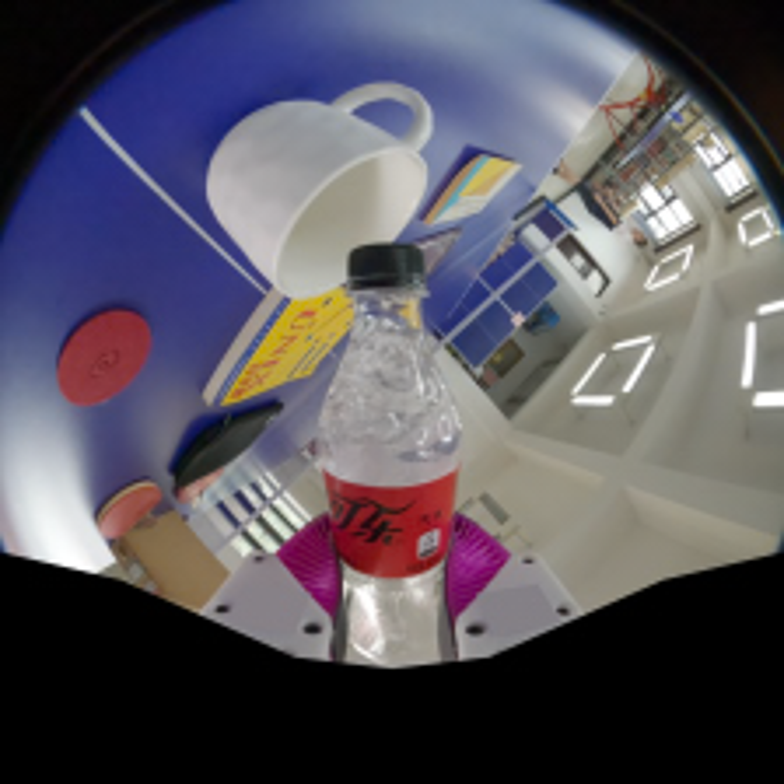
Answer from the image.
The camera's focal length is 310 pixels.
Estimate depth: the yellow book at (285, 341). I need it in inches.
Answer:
13.9 in
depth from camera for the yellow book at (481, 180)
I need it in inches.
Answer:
14.2 in
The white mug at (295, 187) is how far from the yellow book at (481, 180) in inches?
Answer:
15.7 in
